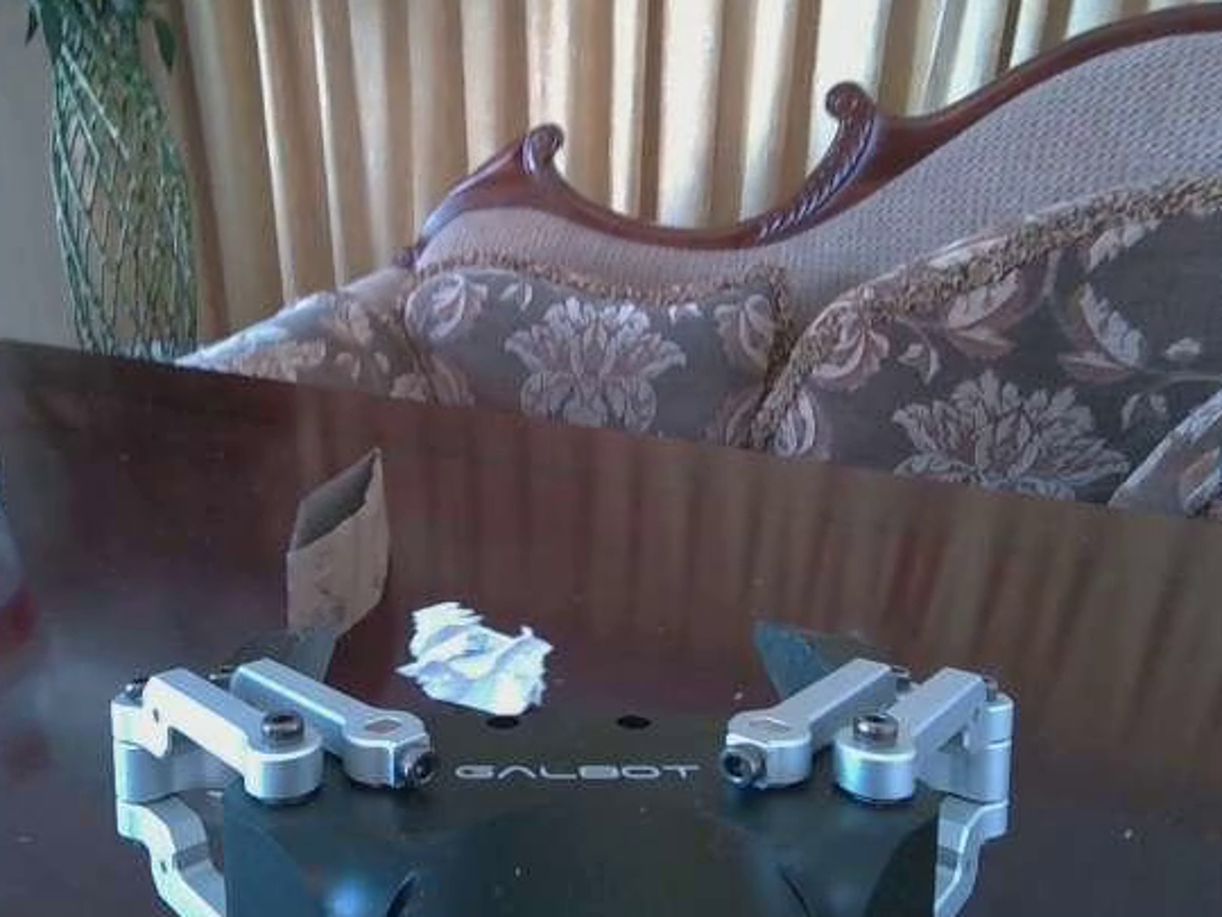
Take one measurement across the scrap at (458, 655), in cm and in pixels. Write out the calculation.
True size ≈ 5.7 cm
Endpoints: (411, 640), (546, 685)
Apparent size = √((546 − 411)² + (685 − 640)²) = 142 px
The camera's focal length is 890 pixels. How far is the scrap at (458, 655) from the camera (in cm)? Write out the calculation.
Depth = focal length × true size / apparent size = 890 × 5.7 / 142 = 35.7 cm
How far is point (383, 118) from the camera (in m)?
2.430
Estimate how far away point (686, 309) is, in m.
1.520
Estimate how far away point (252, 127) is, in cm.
260.9
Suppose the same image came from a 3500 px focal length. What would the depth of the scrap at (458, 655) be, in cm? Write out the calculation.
Depth = focal length × true size / apparent size = 3500 × 5.7 / 142 = 140.5 cm
